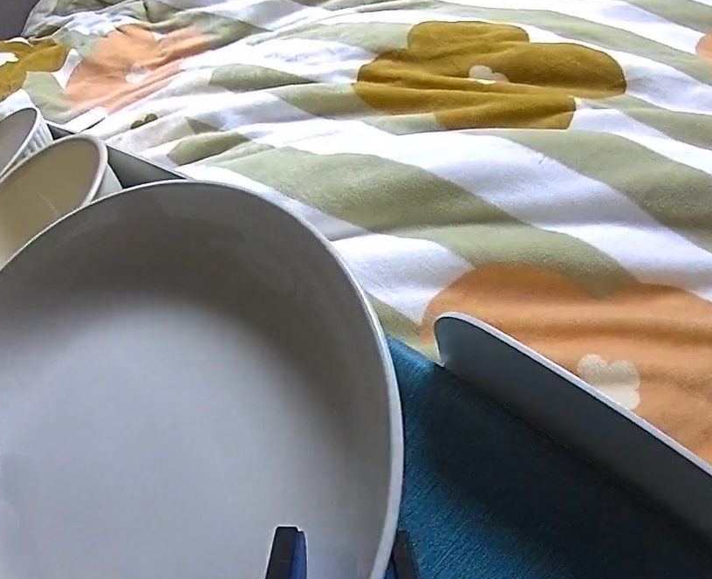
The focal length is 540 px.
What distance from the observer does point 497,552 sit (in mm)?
142

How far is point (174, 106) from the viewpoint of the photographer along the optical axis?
27.52 inches

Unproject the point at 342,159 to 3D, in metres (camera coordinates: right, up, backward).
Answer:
(-0.012, 0.125, -0.503)

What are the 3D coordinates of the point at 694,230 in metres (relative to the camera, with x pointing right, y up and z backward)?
(0.282, 0.065, -0.388)

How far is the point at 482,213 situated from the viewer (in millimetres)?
437

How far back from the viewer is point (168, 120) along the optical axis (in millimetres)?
665

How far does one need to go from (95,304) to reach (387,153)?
36.8 centimetres

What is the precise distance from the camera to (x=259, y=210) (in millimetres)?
148

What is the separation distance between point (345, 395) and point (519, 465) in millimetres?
67

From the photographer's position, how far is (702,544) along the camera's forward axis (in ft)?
0.400

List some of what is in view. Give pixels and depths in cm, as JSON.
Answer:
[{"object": "floral quilt", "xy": [599, 165], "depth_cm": 43.0}]

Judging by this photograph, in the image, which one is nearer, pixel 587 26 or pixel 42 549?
pixel 42 549

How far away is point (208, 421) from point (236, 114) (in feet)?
1.828

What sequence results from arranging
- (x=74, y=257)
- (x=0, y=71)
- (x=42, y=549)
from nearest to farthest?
(x=42, y=549)
(x=74, y=257)
(x=0, y=71)

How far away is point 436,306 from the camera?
1.333 ft

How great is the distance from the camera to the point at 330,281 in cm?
13.2

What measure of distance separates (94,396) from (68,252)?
5.2cm

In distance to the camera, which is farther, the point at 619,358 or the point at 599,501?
the point at 619,358
